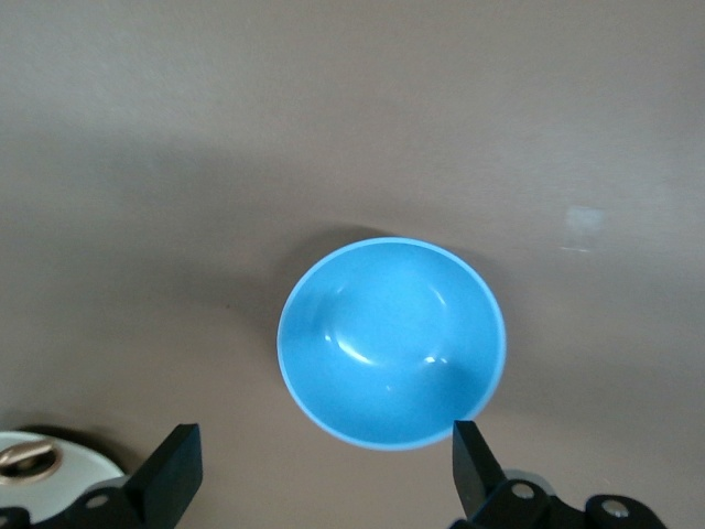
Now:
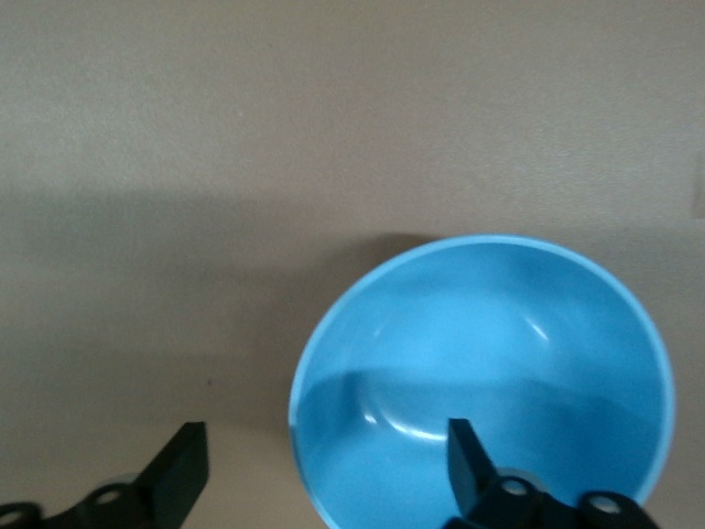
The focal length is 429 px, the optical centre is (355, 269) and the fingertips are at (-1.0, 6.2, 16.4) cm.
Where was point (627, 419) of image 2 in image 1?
[478, 365]
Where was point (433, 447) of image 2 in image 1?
[368, 369]
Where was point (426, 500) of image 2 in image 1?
[357, 394]
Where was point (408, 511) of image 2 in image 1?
[345, 398]
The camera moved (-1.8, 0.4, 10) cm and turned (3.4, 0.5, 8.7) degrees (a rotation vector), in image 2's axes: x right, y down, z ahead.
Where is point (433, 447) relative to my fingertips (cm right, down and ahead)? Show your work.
In image 1: (368, 369)
Lens distortion: small
Corrected for the turn = (368, 369) rotated by (-3.4, -0.5, -8.7) degrees = (382, 393)
Shift in y = 393 - 447 = -54 px
Pixels from centre = 393 - 269 = 124 px
Depth = (focal length × move down - pixels from centre × move ahead) / shift = (429 × 0.4 - 124 × 10) / (-54) = (171.6 - 1240) / (-54) = -1068.4 / (-54) = 19.8 cm
Right of the camera = (x - centre x) × depth / focal length = (433 - 355) × 19.8 / 429 = 3.6 cm
Down from the camera = (y - centre y) × depth / focal length = (447 - 269) × 19.8 / 429 = 8.2 cm
Offset = (right, down, depth) - fingertips = (3.6, 8.2, 19.8) - (-1.0, 6.2, 16.4) = (4.6, 2.0, 3.4) cm
Between the fingers? no
